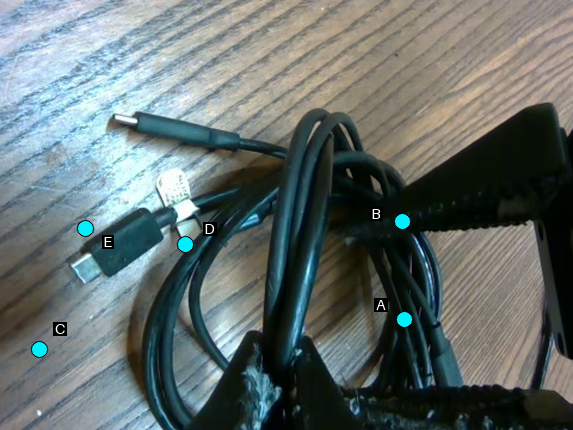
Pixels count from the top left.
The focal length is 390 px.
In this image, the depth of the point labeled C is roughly 4 in.
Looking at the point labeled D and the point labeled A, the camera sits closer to the point labeled D.
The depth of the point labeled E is 5 in.
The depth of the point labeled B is 5 in.
